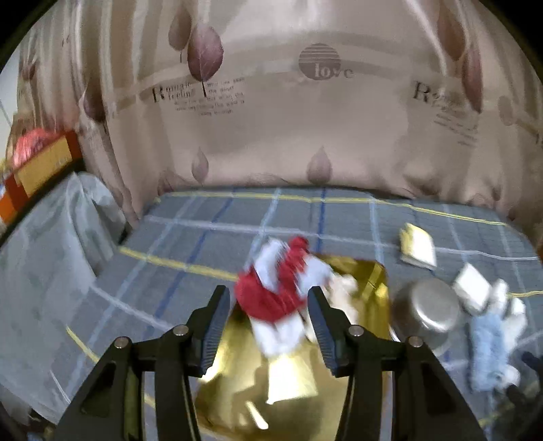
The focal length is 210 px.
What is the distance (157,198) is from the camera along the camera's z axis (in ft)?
1.731

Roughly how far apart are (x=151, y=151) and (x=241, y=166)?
25.5cm

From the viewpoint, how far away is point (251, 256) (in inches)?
13.26

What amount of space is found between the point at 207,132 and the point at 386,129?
0.380 meters

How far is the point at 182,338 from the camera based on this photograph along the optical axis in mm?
69

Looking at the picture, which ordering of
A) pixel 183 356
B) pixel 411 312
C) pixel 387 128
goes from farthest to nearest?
1. pixel 387 128
2. pixel 411 312
3. pixel 183 356

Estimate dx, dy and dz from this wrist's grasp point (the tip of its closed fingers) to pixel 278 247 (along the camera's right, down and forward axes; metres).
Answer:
(0.014, -0.019, 0.126)

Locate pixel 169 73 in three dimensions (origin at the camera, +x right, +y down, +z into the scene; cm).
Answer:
(-21.8, -35.6, 32.0)

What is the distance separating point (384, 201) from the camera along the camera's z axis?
1.277 ft

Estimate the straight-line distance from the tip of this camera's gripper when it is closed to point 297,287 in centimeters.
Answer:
9.8

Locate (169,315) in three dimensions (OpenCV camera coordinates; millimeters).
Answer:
(-143, 118, 263)

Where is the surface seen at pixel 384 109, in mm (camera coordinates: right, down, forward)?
(222, -239, 301)

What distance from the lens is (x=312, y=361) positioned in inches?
8.00

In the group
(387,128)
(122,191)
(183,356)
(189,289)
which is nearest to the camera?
(183,356)

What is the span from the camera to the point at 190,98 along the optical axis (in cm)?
36.0

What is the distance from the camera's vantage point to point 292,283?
21.8cm

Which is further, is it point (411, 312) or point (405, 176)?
point (405, 176)

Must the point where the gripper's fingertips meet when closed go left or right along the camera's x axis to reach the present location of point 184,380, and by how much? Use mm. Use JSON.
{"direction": "left", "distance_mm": 27}

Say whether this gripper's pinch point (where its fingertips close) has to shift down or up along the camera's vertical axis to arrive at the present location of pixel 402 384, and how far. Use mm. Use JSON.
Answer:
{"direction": "down", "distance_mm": 18}

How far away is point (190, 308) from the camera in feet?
0.890

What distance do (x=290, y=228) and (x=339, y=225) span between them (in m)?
0.092

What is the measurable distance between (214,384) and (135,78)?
600 millimetres

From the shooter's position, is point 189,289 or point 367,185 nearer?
point 189,289

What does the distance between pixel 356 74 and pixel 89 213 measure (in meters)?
0.909

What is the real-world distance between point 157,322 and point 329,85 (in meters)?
0.490

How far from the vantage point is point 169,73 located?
0.320 meters

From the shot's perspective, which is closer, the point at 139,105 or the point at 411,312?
the point at 411,312
